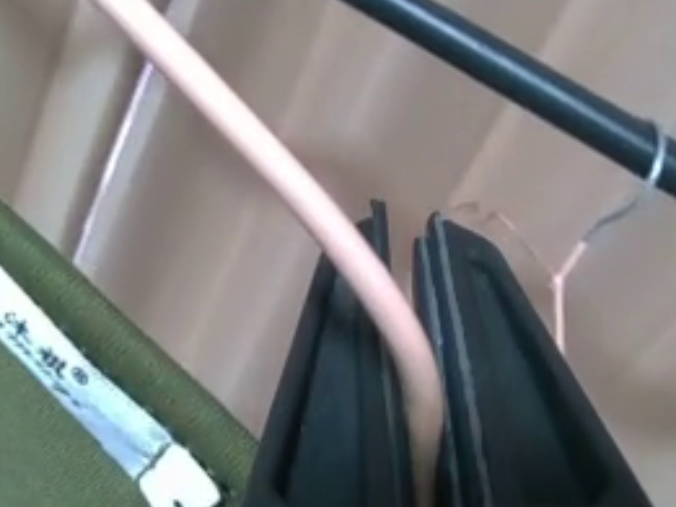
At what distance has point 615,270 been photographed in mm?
605

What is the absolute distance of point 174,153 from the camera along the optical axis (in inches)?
28.40

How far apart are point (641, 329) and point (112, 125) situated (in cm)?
45.7

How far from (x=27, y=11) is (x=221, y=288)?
0.933ft

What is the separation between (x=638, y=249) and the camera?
0.59m

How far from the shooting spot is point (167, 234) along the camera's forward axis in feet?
2.48

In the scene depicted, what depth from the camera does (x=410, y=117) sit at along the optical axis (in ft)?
1.99

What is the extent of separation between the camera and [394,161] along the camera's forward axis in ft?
2.05

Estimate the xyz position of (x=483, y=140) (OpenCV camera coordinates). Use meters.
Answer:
(0.102, -0.078, 0.591)

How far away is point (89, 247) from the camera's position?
31.71 inches

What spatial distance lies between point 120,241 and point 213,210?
4.41 inches

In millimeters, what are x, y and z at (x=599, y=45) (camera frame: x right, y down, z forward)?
(167, -133, 540)

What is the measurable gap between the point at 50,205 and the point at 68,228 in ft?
0.09

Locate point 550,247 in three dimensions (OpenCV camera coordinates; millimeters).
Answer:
(157, -4, 619)

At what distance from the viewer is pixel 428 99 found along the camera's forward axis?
0.59 meters

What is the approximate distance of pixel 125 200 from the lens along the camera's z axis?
75.4cm
